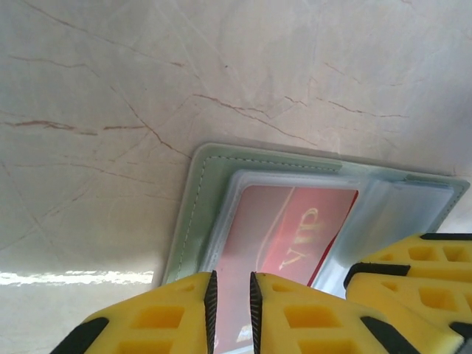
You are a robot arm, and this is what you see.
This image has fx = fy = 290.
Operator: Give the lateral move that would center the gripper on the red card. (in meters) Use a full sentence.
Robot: The horizontal offset in the image from the tool tip to the red card is 0.021 meters to the right.
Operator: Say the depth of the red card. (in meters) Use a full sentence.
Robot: The red card lies at roughly 0.117 meters from the camera.
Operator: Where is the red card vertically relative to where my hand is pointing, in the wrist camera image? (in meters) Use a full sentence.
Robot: For the arm to point straight at the red card, its up/down shift in the gripper's own frame is 0.002 meters up.
